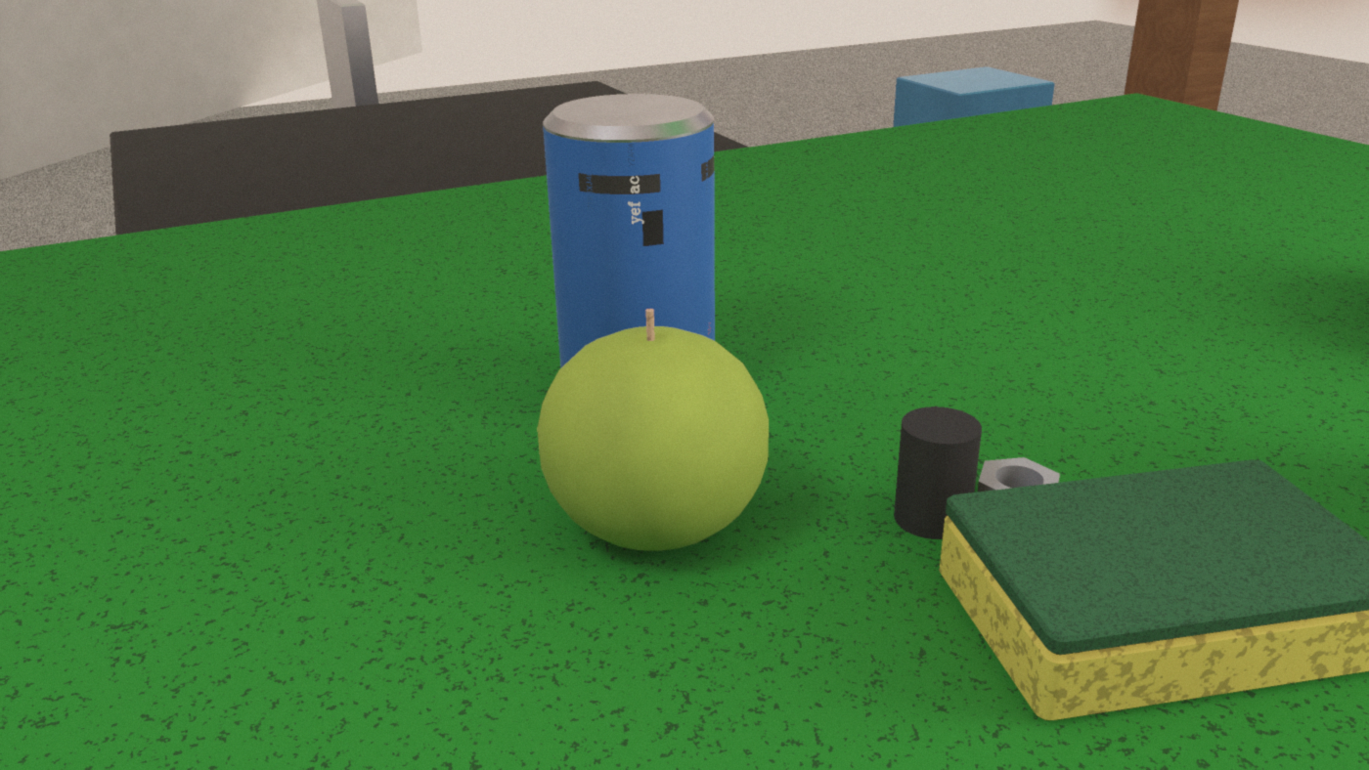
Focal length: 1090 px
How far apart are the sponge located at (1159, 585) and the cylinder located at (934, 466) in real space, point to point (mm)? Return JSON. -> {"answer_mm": 82}
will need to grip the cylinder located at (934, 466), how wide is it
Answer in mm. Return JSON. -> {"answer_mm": 25}
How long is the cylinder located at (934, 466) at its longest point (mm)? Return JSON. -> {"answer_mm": 45}
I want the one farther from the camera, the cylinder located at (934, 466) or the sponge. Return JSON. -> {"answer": "cylinder"}
